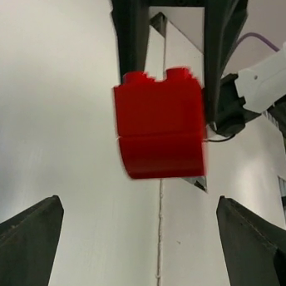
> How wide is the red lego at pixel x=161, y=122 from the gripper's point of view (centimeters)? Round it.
3 cm
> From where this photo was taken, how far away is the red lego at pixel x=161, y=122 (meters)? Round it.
0.12 m
